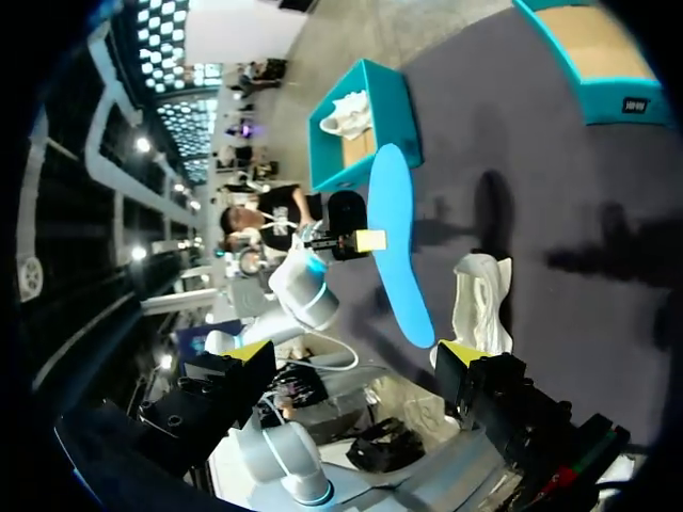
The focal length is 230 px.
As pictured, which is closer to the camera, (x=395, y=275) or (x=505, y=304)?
(x=395, y=275)

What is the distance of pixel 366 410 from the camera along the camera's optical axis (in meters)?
2.447

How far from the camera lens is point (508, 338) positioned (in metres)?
0.360

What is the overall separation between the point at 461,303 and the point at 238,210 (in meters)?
1.593

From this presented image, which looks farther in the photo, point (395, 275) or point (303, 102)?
point (303, 102)

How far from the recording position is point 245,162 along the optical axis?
17.474 feet

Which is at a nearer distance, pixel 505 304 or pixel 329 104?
pixel 505 304

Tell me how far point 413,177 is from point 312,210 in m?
1.085

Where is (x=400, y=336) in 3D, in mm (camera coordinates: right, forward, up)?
(139, 672, -234)

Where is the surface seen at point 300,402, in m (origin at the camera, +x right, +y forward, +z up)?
(-0.387, 1.300, -0.970)

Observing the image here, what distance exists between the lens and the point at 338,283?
977mm

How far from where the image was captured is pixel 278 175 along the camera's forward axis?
14.494 feet

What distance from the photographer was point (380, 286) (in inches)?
28.56

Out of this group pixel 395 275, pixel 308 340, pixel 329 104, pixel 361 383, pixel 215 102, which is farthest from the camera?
pixel 215 102

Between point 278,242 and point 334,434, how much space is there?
2594 mm

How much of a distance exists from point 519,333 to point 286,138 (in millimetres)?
4665

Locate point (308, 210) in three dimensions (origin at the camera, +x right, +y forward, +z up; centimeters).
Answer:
(-32.7, 149.8, 35.6)

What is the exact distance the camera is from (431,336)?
0.845ft

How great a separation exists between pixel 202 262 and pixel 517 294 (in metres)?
7.249

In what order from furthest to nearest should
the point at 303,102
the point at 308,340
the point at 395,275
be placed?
the point at 308,340
the point at 303,102
the point at 395,275

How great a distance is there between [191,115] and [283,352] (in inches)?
286.35

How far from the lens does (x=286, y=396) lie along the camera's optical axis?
1.278 meters

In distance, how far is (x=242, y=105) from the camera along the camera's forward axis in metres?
5.021
